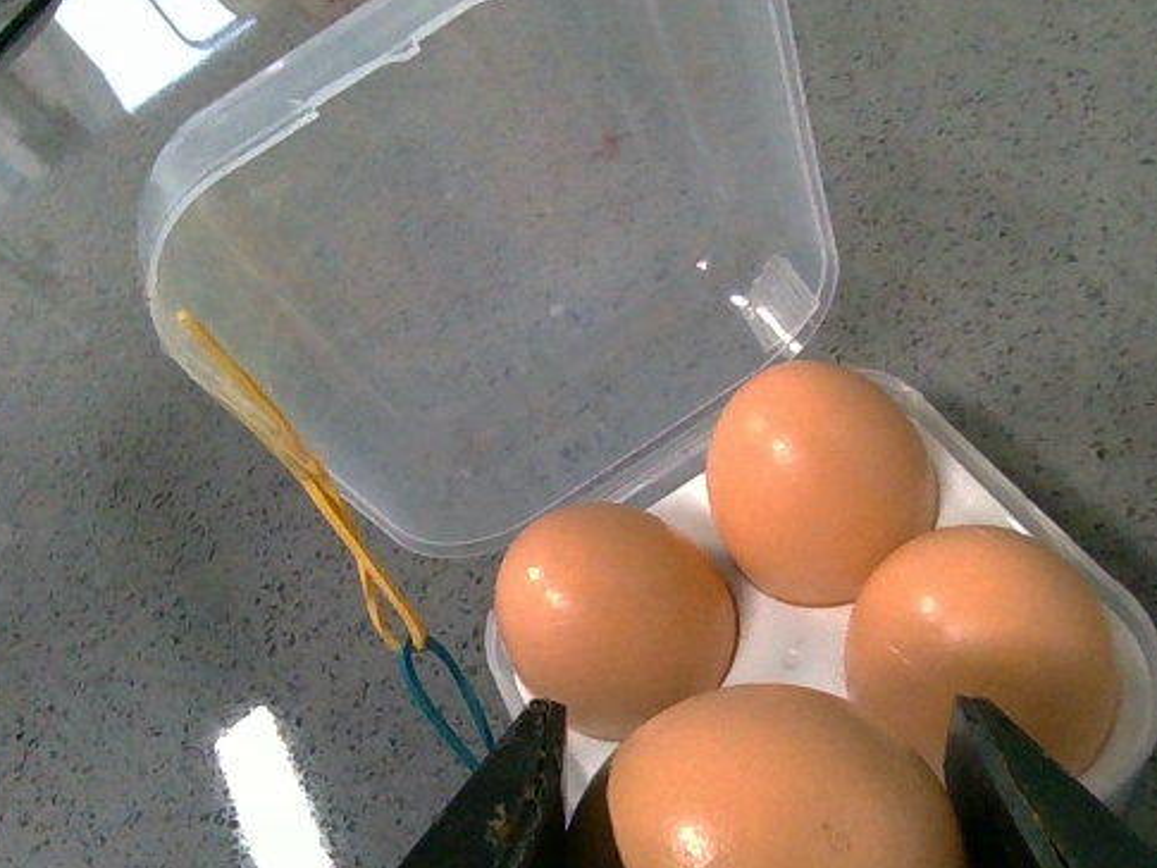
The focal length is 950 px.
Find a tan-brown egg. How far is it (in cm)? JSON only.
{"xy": [979, 614], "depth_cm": 13.5}
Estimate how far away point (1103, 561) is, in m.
0.194
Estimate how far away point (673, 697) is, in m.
0.169
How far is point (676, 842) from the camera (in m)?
0.082
